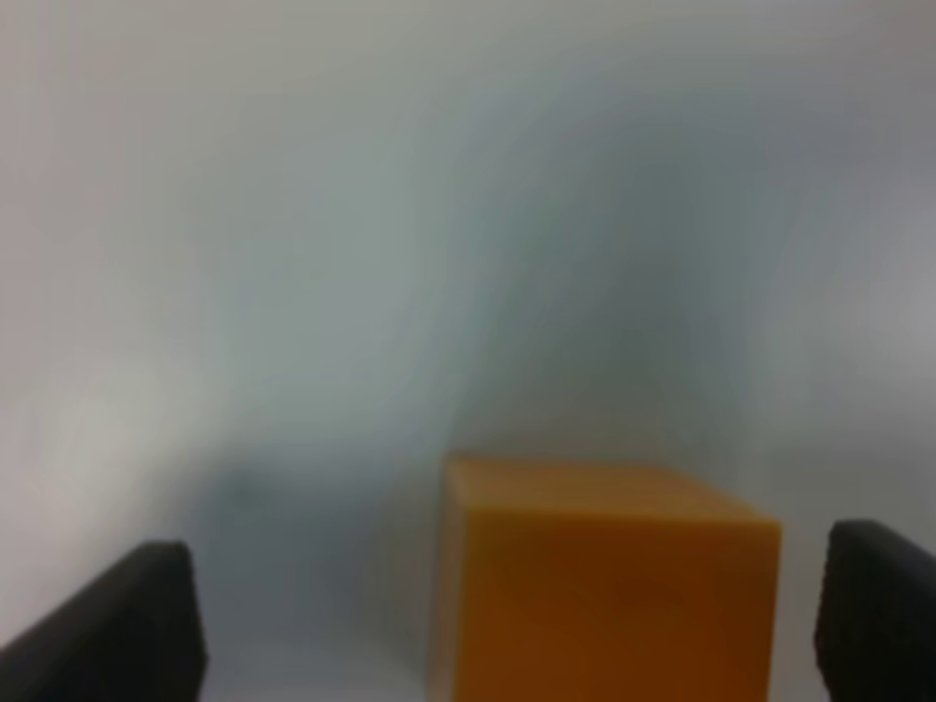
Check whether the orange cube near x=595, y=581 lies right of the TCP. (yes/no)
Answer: yes
